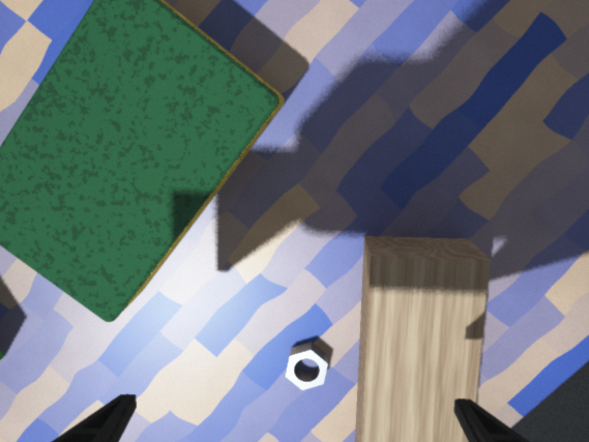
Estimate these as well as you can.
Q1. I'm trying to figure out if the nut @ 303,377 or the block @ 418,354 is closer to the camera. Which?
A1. The block is in front.

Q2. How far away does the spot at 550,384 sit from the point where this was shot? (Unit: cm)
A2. Estimated at 23.3cm.

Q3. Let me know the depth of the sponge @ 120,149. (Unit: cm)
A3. The sponge @ 120,149 sits about 18.8cm away.

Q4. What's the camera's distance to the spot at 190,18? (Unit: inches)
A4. About 8.3in from the camera.

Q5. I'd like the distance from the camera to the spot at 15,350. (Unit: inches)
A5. Its depth is about 9.6in.

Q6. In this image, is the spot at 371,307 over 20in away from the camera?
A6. No.

